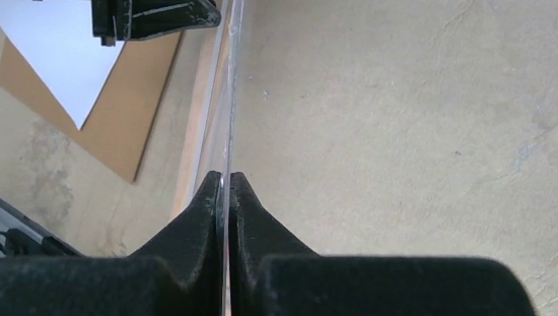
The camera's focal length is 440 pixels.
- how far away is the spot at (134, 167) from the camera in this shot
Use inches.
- 17.5 inches
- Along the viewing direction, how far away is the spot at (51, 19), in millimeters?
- 505 millimeters
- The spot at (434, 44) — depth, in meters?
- 0.306 meters
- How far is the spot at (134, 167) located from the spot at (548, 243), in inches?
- 13.9 inches
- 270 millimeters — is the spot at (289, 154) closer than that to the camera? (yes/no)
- no
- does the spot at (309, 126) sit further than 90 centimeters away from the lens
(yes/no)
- no
